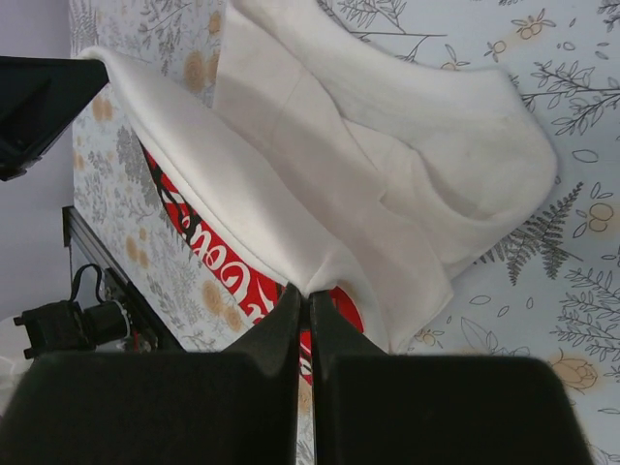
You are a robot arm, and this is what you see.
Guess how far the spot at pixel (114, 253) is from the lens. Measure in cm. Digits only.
61.9
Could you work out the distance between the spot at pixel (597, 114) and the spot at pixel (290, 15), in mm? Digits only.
209
